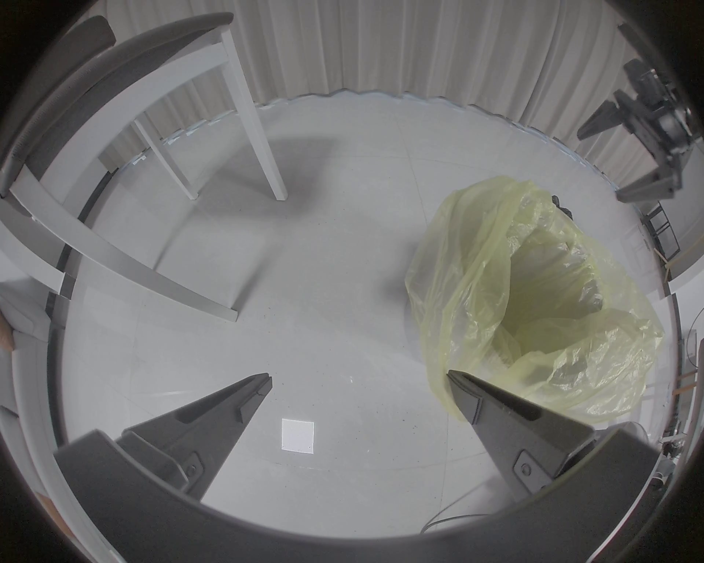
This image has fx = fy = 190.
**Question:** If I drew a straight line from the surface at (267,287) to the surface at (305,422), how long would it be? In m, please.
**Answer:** about 0.255 m

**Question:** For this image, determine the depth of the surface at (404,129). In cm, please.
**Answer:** about 61.9 cm

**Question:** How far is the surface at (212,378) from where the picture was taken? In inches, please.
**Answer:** about 11.1 in

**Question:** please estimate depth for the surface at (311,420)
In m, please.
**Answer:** about 0.262 m

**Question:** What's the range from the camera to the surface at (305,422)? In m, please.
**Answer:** about 0.260 m

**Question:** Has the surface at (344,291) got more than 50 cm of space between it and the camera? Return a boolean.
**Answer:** false

